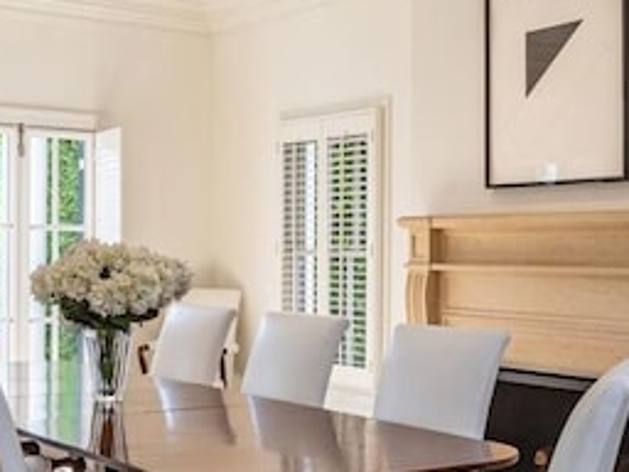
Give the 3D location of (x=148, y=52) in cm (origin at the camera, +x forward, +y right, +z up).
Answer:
(770, -106, 116)

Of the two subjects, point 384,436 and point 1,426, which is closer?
point 1,426

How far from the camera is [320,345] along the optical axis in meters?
4.18

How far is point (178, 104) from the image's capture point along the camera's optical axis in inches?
308

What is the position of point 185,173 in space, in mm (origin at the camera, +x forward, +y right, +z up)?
(7850, -840, 406)

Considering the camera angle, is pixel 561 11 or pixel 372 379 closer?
pixel 561 11

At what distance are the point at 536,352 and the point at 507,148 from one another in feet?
3.01

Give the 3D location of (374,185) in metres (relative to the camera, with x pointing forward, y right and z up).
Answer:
(6.55, 0.32, 0.27)

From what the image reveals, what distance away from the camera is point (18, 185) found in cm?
713

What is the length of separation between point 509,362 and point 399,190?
1385mm

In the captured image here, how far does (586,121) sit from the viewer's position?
5064mm

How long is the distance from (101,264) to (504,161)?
7.47 feet

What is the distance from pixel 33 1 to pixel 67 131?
0.79 meters

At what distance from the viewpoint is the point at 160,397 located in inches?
159

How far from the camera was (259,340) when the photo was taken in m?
4.43

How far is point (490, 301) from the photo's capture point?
5.39 meters

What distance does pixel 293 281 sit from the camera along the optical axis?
7.17m

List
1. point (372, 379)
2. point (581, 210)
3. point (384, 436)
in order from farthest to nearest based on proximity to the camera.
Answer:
point (372, 379) → point (581, 210) → point (384, 436)

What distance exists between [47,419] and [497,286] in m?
2.41

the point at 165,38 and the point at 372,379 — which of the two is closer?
the point at 372,379

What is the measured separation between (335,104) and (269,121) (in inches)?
26.5

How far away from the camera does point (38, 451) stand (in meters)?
4.35

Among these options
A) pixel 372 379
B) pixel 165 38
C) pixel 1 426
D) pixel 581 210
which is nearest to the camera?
pixel 1 426
